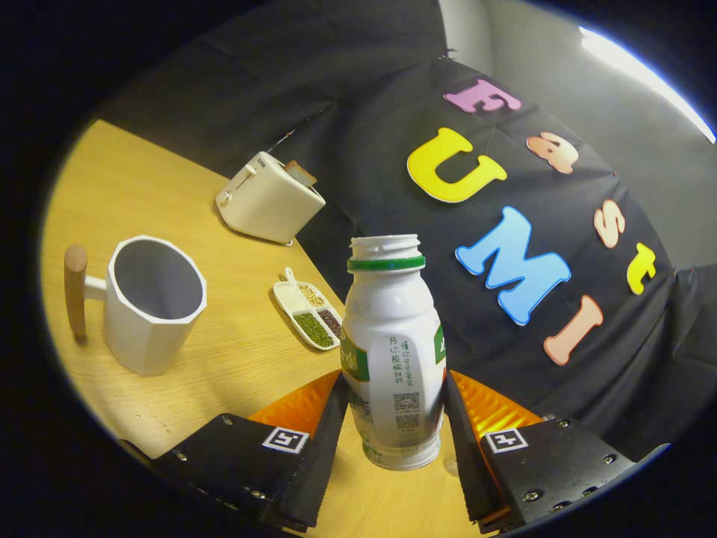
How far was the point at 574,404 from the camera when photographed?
1.623 feet

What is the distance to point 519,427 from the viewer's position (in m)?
0.062

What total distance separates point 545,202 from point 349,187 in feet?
2.529

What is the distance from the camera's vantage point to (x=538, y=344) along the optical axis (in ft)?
2.048

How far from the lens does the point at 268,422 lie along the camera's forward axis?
8.0 centimetres

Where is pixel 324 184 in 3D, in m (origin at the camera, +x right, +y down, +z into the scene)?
(-0.153, -0.405, 0.970)

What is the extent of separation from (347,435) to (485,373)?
646mm

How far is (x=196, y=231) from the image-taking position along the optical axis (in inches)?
14.77

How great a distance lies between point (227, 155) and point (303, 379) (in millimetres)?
1141

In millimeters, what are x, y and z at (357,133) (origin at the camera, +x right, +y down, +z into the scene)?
(-35, -717, 974)

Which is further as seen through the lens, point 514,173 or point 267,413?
point 514,173

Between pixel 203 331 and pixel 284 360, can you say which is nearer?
pixel 203 331

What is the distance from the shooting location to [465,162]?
81.1 cm

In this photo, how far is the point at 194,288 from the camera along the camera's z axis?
0.139 metres

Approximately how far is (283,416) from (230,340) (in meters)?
0.205

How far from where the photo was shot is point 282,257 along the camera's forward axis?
2.031 feet

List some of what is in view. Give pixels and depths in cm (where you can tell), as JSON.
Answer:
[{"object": "white faceted cup", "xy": [152, 302]}, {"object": "white toaster", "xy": [269, 199], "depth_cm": 50.2}, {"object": "white bottle", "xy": [394, 351], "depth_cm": 10.1}, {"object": "wooden table", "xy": [229, 359], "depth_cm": 22.5}]

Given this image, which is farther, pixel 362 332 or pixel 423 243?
pixel 423 243
